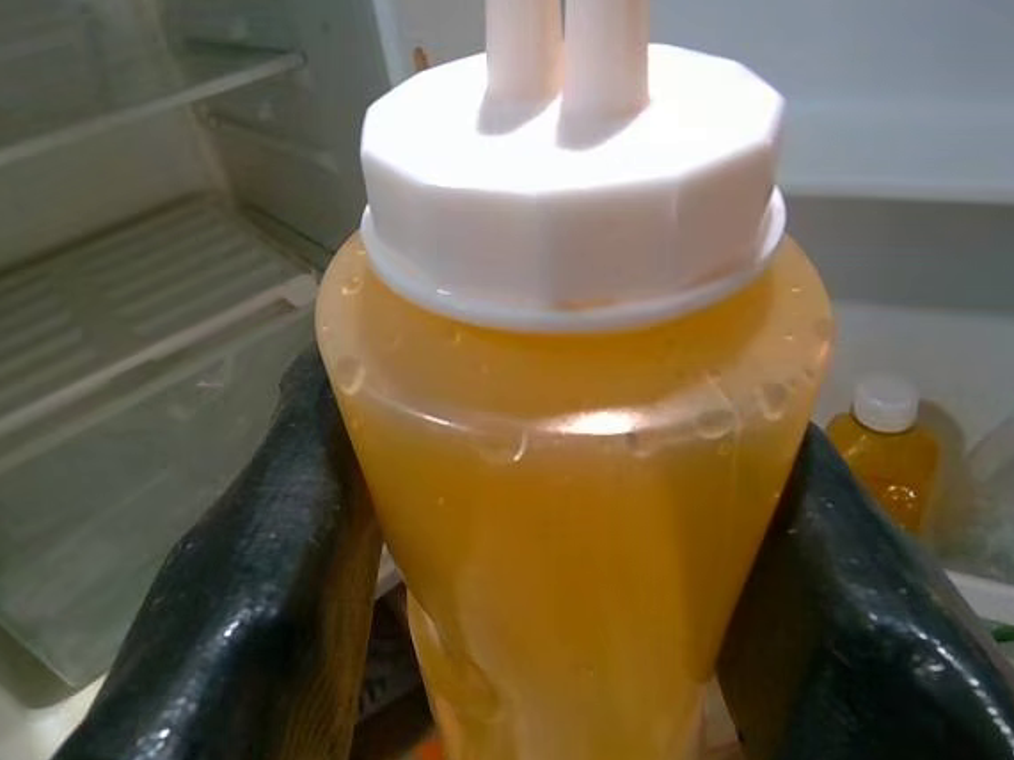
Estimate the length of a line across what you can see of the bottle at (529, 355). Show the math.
Actual span ≈ 4.5 cm
Endpoints: (324, 355), (826, 355)
Apparent span = 826 - 324 = 502 px
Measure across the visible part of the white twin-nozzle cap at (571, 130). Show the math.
Actual span ≈ 3.6 cm
Endpoints: (364, 130), (778, 130)
Apparent span = 778 - 364 = 414 px
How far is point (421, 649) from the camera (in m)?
0.082
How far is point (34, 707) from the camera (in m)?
0.544
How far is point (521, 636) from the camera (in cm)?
6.9
